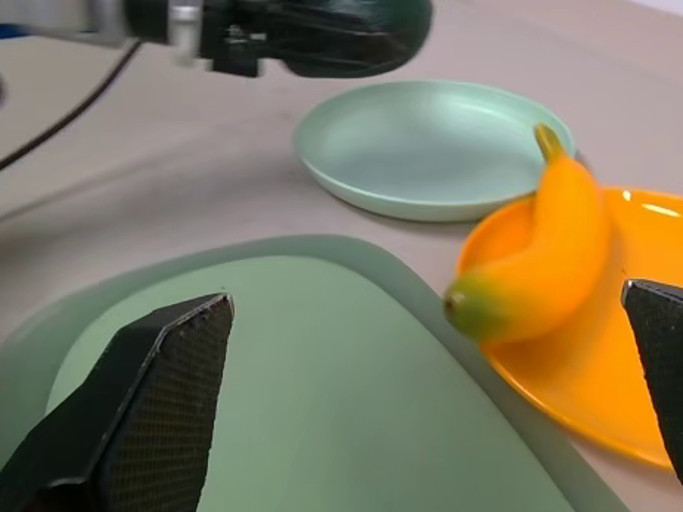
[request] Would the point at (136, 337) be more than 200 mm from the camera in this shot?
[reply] no
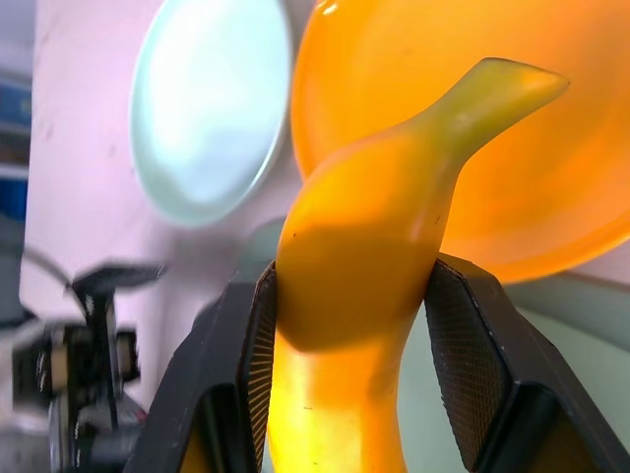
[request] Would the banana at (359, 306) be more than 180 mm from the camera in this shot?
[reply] no
